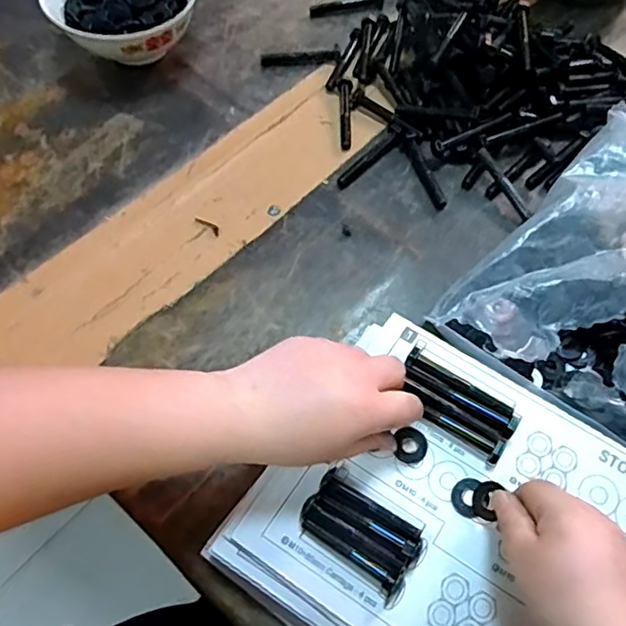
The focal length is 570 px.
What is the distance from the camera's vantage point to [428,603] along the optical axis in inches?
12.72

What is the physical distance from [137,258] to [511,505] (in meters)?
0.348

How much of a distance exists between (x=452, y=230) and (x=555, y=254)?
0.092 m

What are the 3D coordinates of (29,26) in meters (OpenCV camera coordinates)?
(-0.293, -0.297, 0.641)

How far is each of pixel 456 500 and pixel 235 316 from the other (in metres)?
0.221

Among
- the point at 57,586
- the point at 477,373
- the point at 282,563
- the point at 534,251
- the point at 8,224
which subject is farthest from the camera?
the point at 57,586

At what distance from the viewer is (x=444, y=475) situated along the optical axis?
36.0 centimetres

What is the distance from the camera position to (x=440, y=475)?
0.360m

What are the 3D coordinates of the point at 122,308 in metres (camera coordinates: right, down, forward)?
(-0.150, -0.002, 0.468)

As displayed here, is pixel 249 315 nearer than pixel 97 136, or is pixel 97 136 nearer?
pixel 249 315

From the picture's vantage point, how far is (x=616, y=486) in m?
0.350

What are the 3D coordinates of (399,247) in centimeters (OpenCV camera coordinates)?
(7.4, -5.5, 48.4)

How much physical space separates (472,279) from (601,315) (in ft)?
0.329

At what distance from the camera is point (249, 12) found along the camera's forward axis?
0.645m

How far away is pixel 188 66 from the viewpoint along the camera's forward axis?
0.607 meters

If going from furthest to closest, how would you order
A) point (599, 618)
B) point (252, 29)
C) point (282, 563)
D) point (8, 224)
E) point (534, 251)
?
point (252, 29)
point (8, 224)
point (534, 251)
point (282, 563)
point (599, 618)

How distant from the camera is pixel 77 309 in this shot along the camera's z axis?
0.465 meters

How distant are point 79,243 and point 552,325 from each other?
39.2 centimetres

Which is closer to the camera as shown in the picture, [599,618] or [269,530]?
[599,618]

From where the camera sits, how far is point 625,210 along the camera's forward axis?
432 mm

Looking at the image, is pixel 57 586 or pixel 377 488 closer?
pixel 377 488

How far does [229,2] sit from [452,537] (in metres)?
0.598

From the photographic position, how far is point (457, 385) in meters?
0.381
